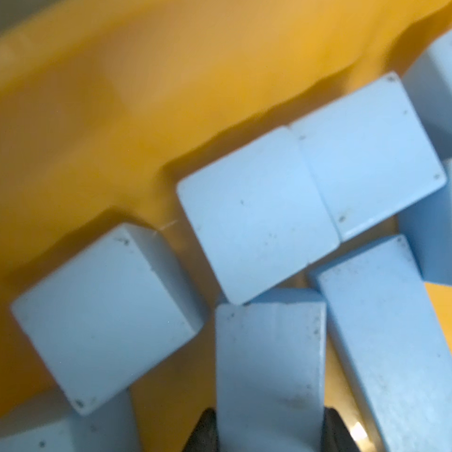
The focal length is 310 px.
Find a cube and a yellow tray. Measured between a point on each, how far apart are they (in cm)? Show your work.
Cube: pixel (116, 309), depth: about 6.9 cm
Yellow tray: pixel (48, 139), depth: about 5.4 cm
Difference in the image plane: about 3.1 cm
Depth difference = 6.9 - 5.4 = 1.5 cm
Distance = sqrt(difference in the image plane^2 + depth difference^2) = sqrt(3.1^2 + 1.5^2) = 3.4 cm
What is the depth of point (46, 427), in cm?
6.7
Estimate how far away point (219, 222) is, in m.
0.07
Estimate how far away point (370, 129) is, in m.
0.07
